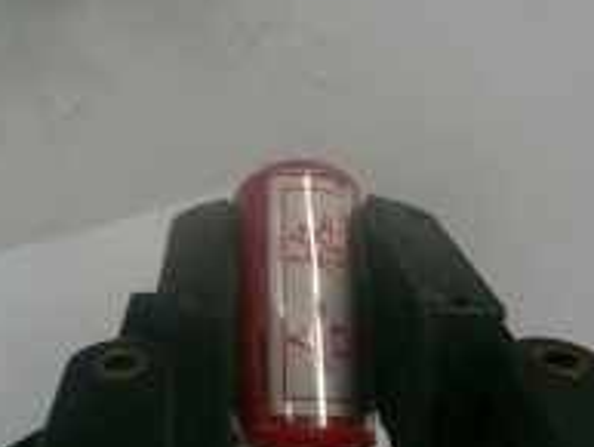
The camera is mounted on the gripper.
> What is the depth value of the spot at pixel 413,238?
90mm or so.
> whats closer to the camera the spot at pixel 143,198 or the spot at pixel 207,47
The spot at pixel 143,198 is closest.
> distance camera the spot at pixel 346,134
That's 271mm.
> If I'm looking through this camera, how far away is the spot at pixel 383,84?
287mm from the camera.
> From the spot at pixel 383,84, how far is the spot at pixel 207,47?
Best guess: 76mm.
> The spot at pixel 195,134 — depth?
The spot at pixel 195,134 sits about 261mm away.
> From the viewpoint of this shot, is the spot at pixel 401,226 under 50mm away? Reply YES or NO.
NO
